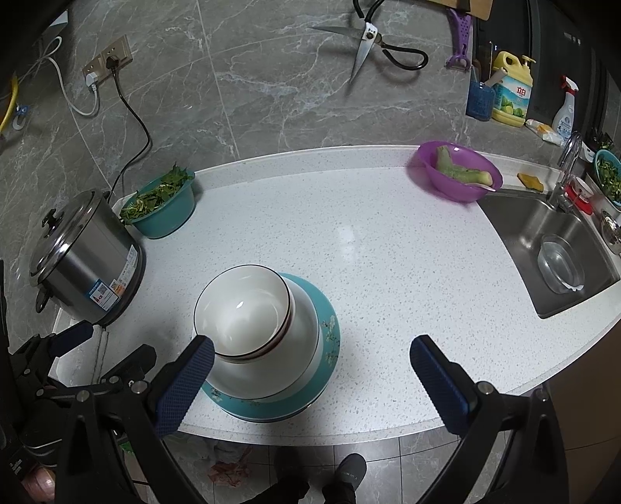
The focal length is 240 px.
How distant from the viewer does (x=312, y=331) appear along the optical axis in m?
0.259

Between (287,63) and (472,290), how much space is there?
0.566 m

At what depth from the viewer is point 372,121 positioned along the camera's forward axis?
0.476 m

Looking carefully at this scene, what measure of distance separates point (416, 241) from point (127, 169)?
2.577 ft

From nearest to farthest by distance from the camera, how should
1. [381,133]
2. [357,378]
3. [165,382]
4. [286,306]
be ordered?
[165,382]
[286,306]
[357,378]
[381,133]

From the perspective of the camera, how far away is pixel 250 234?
1.526 feet

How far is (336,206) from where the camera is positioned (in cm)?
48.6

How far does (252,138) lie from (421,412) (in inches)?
24.94

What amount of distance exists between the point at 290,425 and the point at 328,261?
0.871 ft

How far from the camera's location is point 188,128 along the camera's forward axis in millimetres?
455

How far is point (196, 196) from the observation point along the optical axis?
0.588 meters

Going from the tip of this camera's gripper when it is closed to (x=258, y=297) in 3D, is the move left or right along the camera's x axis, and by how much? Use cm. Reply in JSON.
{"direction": "left", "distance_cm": 6.1}

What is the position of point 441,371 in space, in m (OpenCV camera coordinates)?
(0.051, 0.041, 0.075)

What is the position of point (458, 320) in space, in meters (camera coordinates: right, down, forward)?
(0.228, 0.084, 0.308)

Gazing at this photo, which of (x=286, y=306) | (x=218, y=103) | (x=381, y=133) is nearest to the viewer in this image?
(x=286, y=306)

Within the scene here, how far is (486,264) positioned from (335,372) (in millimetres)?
338

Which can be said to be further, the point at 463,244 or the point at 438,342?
the point at 463,244

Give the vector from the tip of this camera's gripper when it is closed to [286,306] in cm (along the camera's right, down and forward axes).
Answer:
(-2.6, 0.6, 11.4)

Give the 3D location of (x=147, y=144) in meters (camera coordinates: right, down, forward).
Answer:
(-0.426, -0.320, 0.450)

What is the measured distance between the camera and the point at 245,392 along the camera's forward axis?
0.221 meters

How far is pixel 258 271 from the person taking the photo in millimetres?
271

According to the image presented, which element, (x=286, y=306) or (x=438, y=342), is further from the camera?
(x=438, y=342)

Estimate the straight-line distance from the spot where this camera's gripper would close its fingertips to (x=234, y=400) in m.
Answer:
0.199

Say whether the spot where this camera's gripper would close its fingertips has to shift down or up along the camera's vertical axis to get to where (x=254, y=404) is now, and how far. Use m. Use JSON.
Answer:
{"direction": "down", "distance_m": 0.128}

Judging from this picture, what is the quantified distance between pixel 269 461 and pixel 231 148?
1206mm

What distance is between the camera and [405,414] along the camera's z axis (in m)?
0.244

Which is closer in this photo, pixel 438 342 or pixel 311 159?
pixel 438 342
